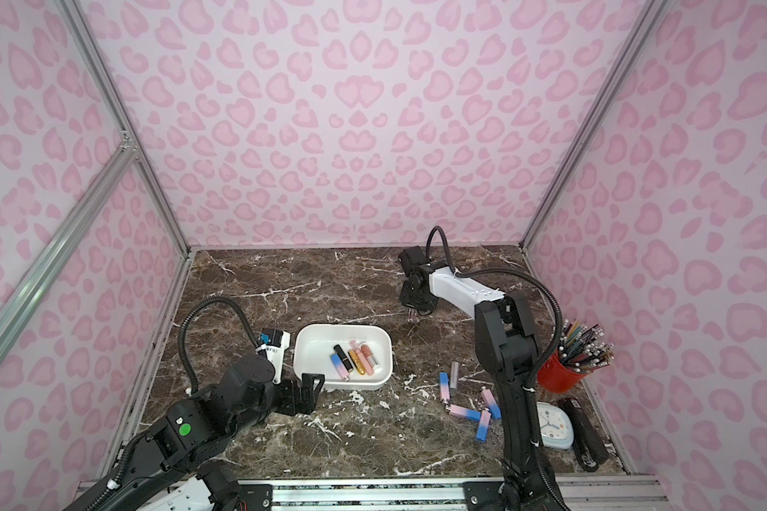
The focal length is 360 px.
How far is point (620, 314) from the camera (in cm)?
88.2
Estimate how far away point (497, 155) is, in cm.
102.6
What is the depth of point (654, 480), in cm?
78.4
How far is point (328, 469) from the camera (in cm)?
79.6
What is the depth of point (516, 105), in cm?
91.6
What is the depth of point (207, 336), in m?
1.02
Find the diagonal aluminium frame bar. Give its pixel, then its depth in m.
(57, 249), 0.688 m
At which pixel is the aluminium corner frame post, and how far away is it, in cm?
(112, 92), 85.0 cm
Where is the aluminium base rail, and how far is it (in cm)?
(600, 501), 76.2 cm
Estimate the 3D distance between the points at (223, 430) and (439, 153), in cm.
88.9
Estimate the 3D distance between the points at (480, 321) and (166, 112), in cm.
90.2
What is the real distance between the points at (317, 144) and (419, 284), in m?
0.49
